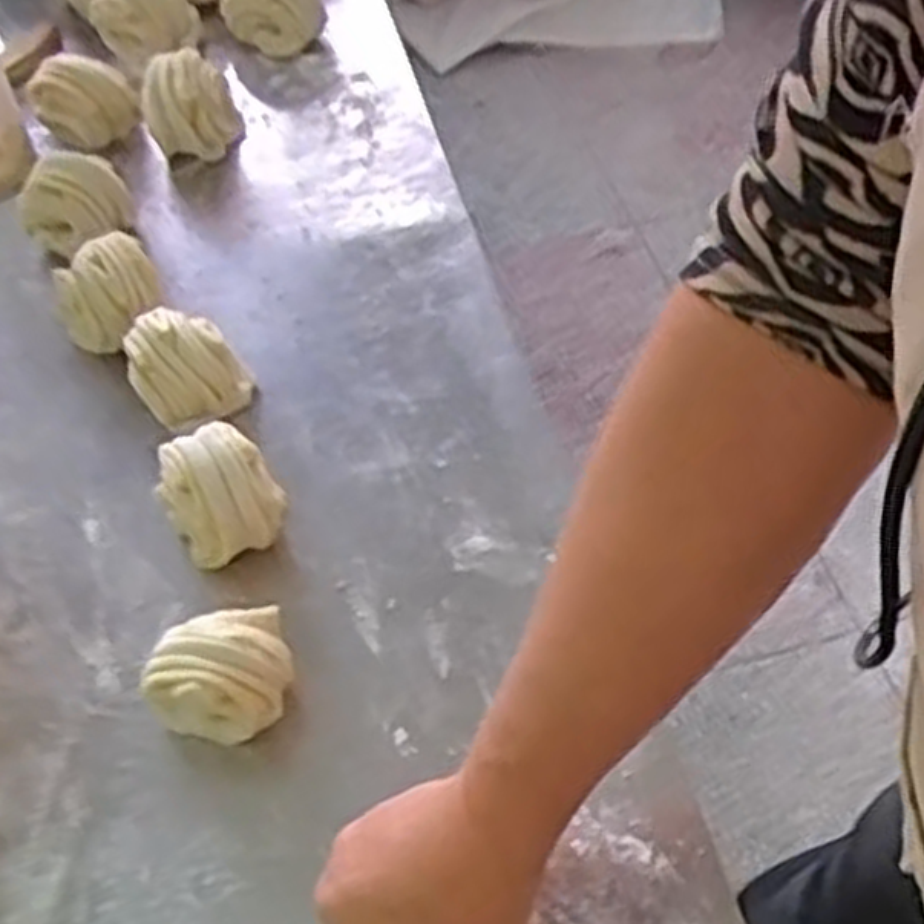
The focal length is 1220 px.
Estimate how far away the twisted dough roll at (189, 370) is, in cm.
69.9
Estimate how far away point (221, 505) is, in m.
0.628
